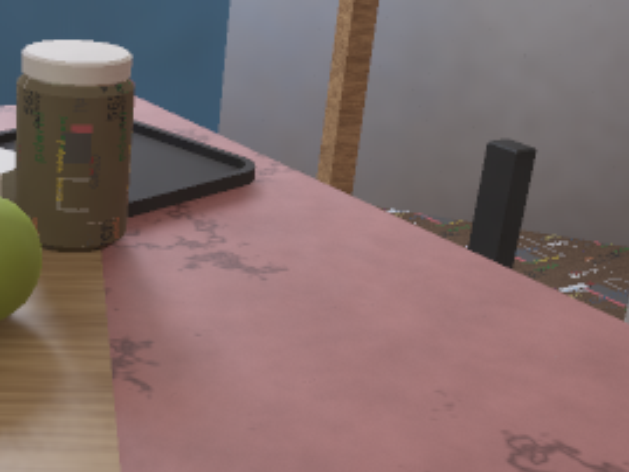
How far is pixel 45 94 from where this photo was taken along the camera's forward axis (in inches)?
25.82

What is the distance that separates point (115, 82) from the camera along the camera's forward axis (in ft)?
2.198

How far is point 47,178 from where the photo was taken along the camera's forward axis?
2.208ft

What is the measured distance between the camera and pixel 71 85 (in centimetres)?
65.6

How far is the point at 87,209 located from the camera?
683mm

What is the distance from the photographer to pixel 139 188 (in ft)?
2.681

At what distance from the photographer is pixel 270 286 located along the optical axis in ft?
2.270

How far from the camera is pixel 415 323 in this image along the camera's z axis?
0.667 metres

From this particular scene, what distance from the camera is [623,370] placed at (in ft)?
2.111
